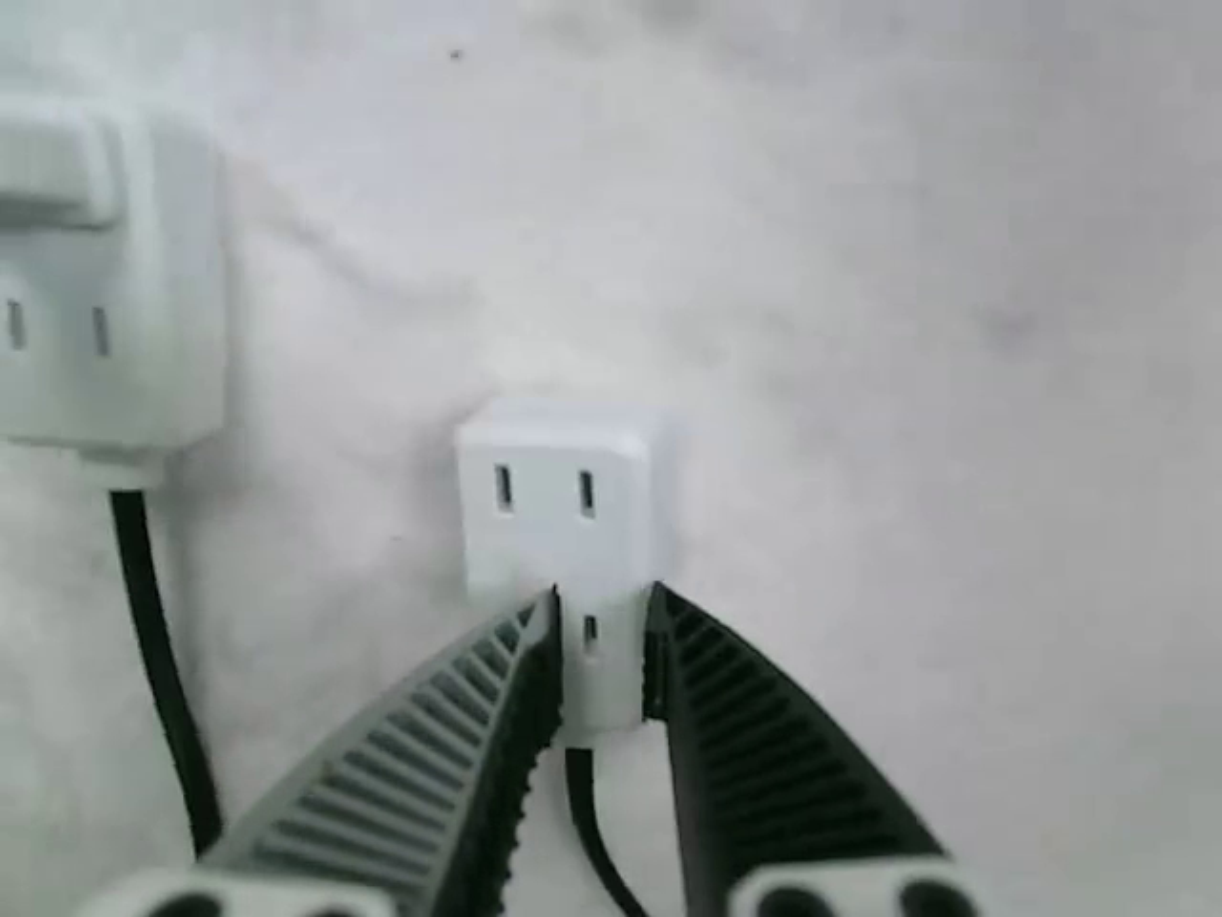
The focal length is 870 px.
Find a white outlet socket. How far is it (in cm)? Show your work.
Position in the image: (564, 488)
Edge pixels: (464, 569), (664, 576)
Apparent span = √((664 - 464)² + (576 - 569)²) = 200 px
Real span ≈ 3.0 cm
Distance = focal length × real span / apparent span = 870 × 3.0 / 200 = 13.1 cm
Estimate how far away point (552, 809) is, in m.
0.150
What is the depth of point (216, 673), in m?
0.146
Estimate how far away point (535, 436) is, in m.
0.121
